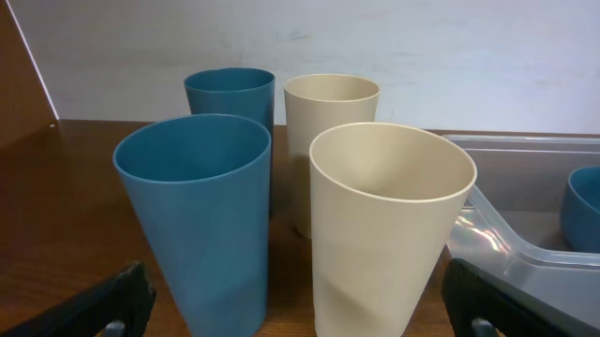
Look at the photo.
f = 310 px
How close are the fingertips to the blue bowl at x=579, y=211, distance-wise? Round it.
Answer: about 34 cm
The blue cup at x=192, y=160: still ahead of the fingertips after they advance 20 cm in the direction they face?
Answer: no
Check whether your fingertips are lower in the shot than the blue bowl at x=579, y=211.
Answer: yes
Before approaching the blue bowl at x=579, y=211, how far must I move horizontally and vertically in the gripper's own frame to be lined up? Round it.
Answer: 28 cm right and 10 cm down
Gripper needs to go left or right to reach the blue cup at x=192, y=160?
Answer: left
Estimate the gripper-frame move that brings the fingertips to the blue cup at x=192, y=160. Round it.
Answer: 8 cm left, 2 cm down and 14 cm forward
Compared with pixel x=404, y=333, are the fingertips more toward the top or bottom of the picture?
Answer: top
